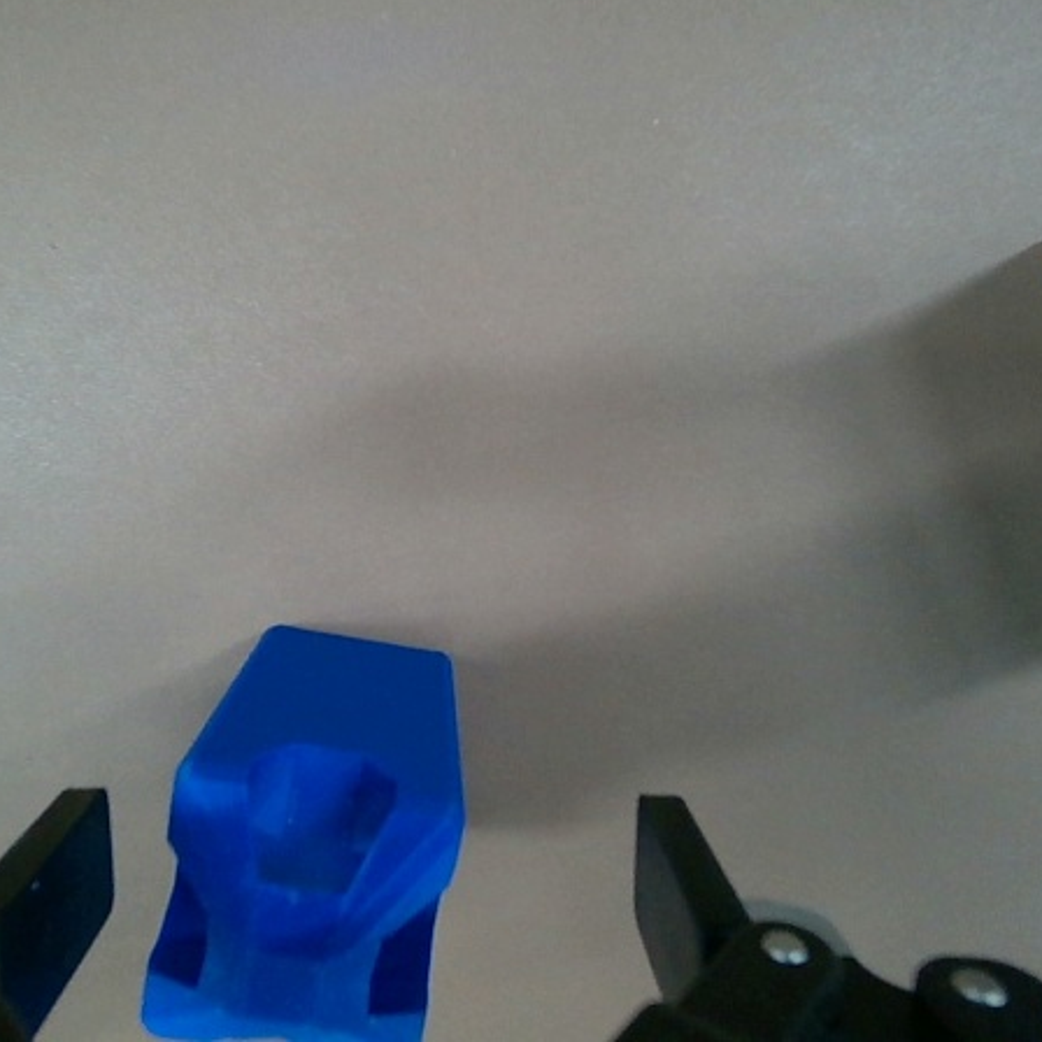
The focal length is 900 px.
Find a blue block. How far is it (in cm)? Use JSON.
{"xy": [319, 808], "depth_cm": 14.2}
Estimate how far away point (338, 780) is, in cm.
14.5
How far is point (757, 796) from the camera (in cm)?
22.4
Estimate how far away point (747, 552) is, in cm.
21.6
